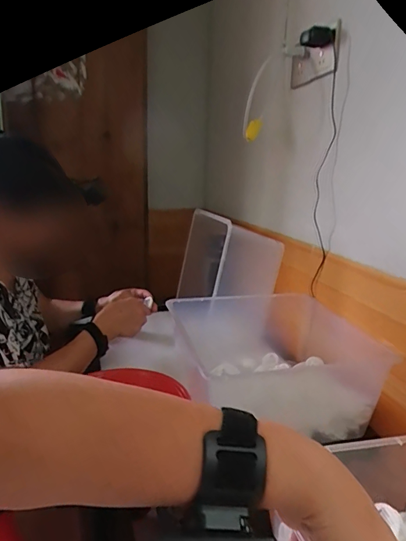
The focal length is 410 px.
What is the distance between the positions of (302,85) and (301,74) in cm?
3.1

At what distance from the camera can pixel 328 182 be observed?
0.764 meters

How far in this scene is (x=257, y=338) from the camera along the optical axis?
2.938ft

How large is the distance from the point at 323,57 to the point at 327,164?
0.661 ft

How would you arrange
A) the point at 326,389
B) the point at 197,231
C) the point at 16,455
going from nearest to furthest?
the point at 16,455 → the point at 326,389 → the point at 197,231

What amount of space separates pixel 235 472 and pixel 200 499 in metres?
0.025

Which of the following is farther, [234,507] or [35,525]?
[35,525]

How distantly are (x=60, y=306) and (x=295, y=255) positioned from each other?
588 mm

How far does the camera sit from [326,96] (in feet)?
2.462

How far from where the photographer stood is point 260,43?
1.298 metres

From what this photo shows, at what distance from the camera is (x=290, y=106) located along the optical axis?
0.894 meters

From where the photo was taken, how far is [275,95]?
3.096 ft

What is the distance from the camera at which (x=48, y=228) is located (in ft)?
3.012

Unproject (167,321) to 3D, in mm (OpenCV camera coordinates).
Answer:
(-96, 141, 1116)

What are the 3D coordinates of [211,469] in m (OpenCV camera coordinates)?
(0.005, 0.109, 0.223)

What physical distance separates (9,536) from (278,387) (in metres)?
0.650

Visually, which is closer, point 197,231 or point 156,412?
point 156,412

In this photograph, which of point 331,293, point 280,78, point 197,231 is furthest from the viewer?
point 197,231

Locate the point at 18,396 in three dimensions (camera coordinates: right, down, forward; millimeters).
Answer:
(-102, 69, 225)

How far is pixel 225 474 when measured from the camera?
0.224 metres

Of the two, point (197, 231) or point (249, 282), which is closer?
point (249, 282)

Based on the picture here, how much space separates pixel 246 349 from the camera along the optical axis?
0.906 meters

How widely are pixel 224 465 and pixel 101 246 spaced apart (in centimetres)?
104.0
